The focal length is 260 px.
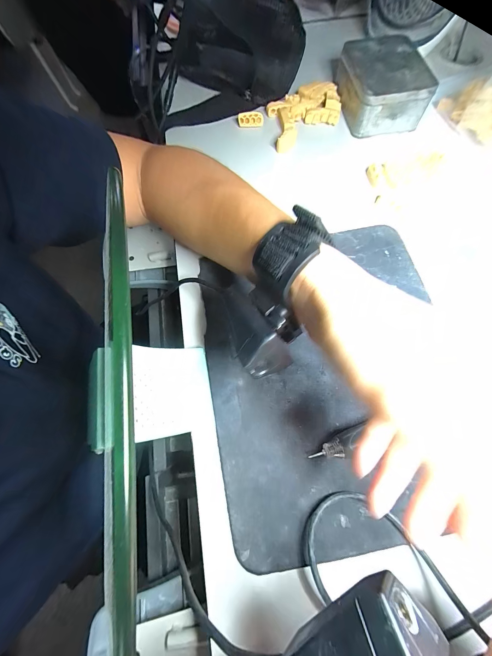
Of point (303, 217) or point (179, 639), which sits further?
point (179, 639)

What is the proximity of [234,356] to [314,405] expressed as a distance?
0.295ft

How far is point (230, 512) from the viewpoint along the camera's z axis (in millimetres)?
212

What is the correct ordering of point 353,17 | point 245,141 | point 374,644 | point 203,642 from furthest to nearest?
point 353,17, point 245,141, point 203,642, point 374,644

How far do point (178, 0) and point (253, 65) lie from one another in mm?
121

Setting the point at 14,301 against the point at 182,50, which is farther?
the point at 182,50

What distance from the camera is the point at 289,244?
13.7 cm

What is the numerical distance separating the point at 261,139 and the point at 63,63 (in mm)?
996

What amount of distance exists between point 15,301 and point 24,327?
0.025 meters

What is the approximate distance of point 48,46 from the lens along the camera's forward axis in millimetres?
829

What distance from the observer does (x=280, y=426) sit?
0.234m

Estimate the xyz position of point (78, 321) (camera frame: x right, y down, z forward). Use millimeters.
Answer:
(-175, -6, 267)

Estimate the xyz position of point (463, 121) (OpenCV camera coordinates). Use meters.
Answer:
(0.286, -0.271, 0.336)

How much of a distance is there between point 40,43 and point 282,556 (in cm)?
145.6

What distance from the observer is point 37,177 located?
7.66 inches

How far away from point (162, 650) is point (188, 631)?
0.030 metres

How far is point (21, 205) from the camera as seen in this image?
19.3 centimetres

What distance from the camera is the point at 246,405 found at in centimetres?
24.1

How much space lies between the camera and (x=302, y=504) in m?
0.212

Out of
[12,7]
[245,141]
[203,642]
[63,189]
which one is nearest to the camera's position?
[63,189]

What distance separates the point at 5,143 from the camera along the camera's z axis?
17.5cm

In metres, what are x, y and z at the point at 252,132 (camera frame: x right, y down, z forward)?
(0.010, -0.276, 0.360)

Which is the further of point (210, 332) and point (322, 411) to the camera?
point (210, 332)
